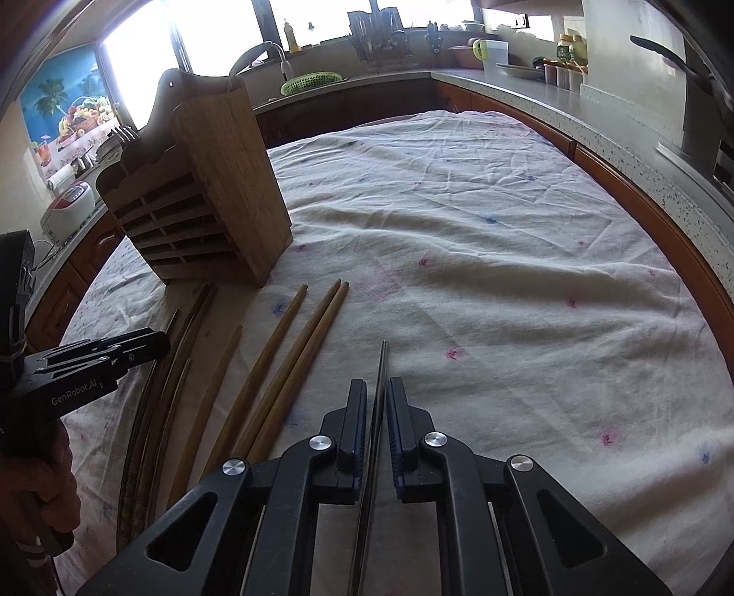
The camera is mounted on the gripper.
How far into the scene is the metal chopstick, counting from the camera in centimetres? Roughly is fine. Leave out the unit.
14
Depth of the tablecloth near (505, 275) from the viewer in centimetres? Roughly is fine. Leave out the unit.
15
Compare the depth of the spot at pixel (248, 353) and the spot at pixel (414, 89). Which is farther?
spot at pixel (414, 89)
